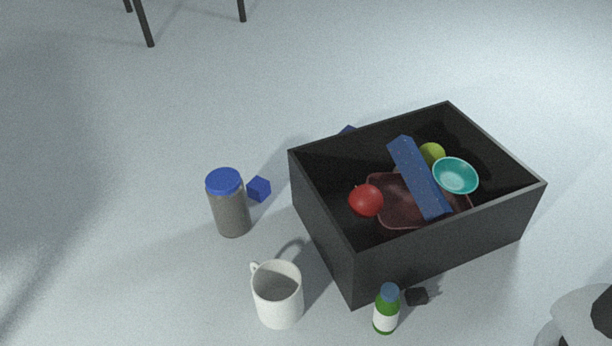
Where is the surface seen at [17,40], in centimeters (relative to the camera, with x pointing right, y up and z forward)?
(-116.1, 53.6, 170.7)

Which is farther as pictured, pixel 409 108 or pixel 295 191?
pixel 409 108

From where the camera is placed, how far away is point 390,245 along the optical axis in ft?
2.278

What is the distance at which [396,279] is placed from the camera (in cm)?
78.3

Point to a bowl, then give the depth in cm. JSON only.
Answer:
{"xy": [455, 175], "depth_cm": 88.3}

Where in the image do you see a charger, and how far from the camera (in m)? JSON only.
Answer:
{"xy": [417, 296], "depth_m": 0.784}

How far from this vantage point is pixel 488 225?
31.16 inches

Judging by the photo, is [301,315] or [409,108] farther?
[409,108]

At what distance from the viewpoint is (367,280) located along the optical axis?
741mm

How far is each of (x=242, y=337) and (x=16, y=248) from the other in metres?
0.569

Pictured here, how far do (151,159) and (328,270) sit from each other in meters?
0.586

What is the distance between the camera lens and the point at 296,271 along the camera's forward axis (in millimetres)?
760

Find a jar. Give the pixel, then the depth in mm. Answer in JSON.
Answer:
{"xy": [228, 202], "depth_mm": 846}

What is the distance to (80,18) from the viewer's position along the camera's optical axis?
1832mm

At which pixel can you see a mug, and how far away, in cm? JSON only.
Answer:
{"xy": [277, 287], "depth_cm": 83.5}

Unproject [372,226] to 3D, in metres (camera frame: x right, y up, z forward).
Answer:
(0.146, -0.119, 0.935)

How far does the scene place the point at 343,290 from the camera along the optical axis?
0.797 metres

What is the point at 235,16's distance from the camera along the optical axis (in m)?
1.769

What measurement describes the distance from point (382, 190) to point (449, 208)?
0.465ft

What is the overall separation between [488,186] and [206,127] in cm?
76.7

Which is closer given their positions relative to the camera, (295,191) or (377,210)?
(377,210)
